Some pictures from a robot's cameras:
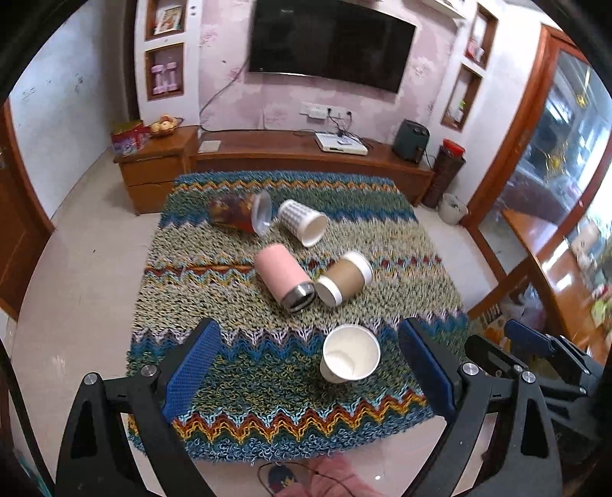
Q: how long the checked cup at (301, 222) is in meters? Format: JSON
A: {"answer_m": 0.104}
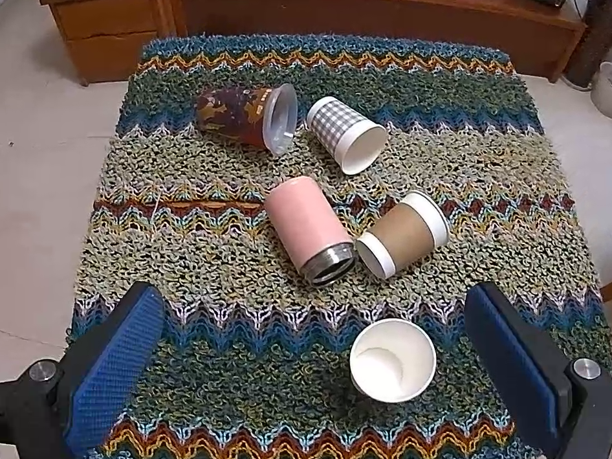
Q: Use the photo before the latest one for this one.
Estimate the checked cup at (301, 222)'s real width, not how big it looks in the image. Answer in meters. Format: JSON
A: {"answer_m": 0.060}
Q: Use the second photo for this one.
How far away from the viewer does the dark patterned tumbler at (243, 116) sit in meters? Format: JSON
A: {"answer_m": 0.452}
